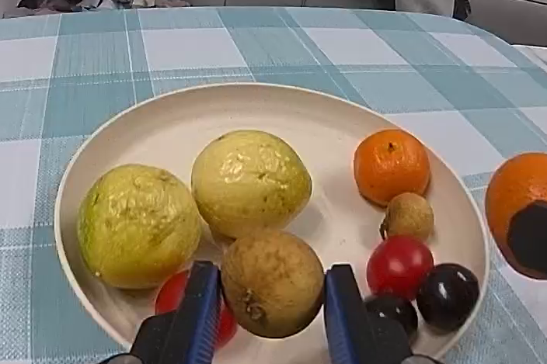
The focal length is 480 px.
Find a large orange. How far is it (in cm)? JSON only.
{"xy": [534, 195], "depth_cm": 12.1}
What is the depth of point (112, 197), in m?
0.164
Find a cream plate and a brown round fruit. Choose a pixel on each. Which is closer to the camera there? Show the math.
Cream plate: at (285, 109), depth ≈ 28.4 cm
Brown round fruit: at (273, 293), depth ≈ 10.9 cm
Compare the depths: 10.9 < 28.4
Closer: brown round fruit
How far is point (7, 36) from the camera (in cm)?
35.9
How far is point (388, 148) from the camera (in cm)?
23.4
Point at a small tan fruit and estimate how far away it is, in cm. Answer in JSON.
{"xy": [409, 216], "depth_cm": 21.3}
